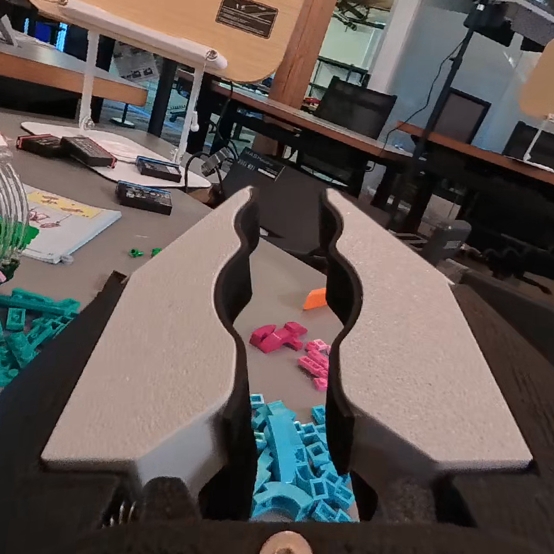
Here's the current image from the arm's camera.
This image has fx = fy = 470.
**Question:** From where the camera is, is the instruction booklet at pixel (57, 220) the more distant one compared to point (462, 216)?
1: No
2: Yes
**Answer:** 1: No

**Question:** I need to know: is point (210, 364) over 4 cm from the camera?
1: No
2: Yes
**Answer:** 2: Yes

**Question:** For this image, determine the depth of point (470, 472).
1: 6.5 cm
2: 9.6 cm
**Answer:** 1: 6.5 cm

**Question:** How far is point (381, 151) from where the picture was taken?
1: 51.3 cm
2: 176.2 cm
3: 116.8 cm
4: 77.4 cm
**Answer:** 2: 176.2 cm

**Question:** Is point (277, 265) further back in the scene than point (279, 24)?
1: No
2: Yes
**Answer:** 1: No

**Question:** Give me the depth of point (129, 509).
1: 4.2 cm
2: 6.7 cm
**Answer:** 2: 6.7 cm

**Question:** Give me the direct distance from point (129, 509) to the instruction booklet at pixel (57, 220).
1: 36.7 cm
2: 20.5 cm
**Answer:** 1: 36.7 cm

